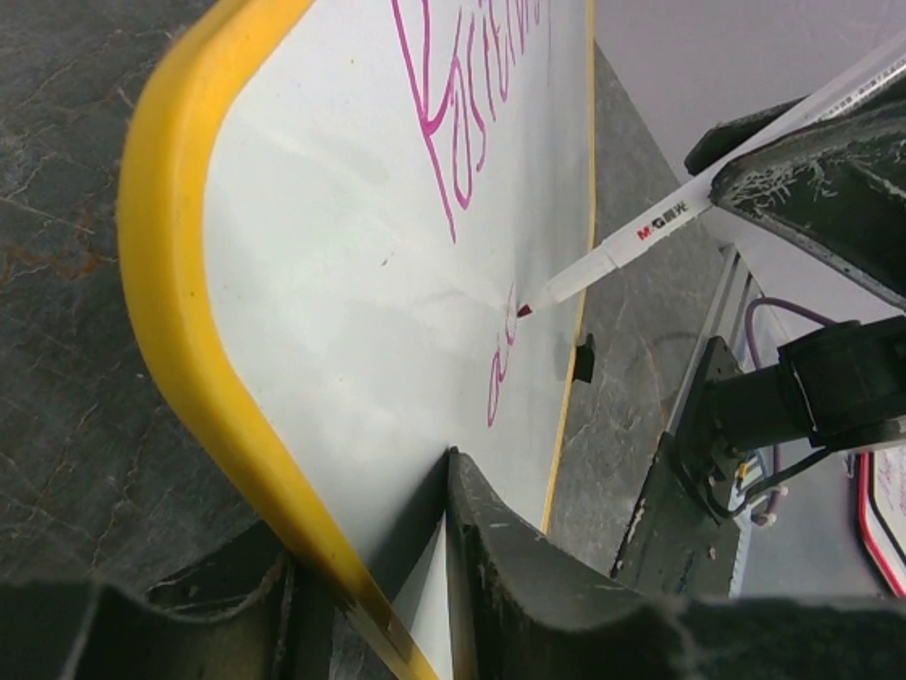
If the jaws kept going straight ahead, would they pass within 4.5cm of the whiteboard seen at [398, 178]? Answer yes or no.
No.
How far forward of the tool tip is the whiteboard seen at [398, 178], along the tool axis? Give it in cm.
1.4cm.
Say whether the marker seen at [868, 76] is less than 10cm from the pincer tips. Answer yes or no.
No.
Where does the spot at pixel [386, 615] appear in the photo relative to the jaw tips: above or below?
Below.
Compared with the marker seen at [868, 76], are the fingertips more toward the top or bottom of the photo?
Bottom.
